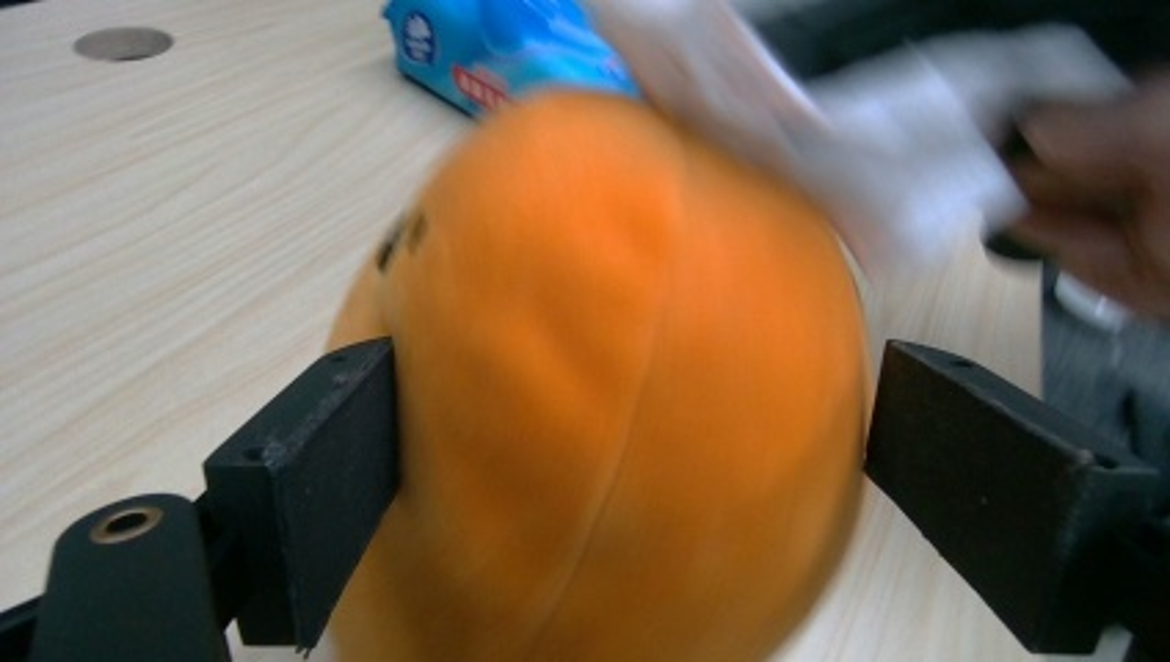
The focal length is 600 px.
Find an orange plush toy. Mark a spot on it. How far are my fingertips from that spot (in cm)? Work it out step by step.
Where the fingertips would meet: pixel (636, 371), depth ≈ 11.4 cm
Orange plush toy: pixel (608, 291), depth ≈ 7.7 cm
Ahead = object depth - fingertip depth = 7.7 - 11.4 = -3.7 cm
Right of the fingertips ≈ -0.7 cm
Down from the fingertips ≈ -1.3 cm
Distance = sqrt(ahead^2 + right^2 + down^2) = sqrt((-3.7)^2 + (-0.7)^2 + (-1.3)^2) = 4.0 cm
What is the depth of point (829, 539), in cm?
8.8
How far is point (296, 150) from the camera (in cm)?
30.0
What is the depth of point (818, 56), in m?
0.10
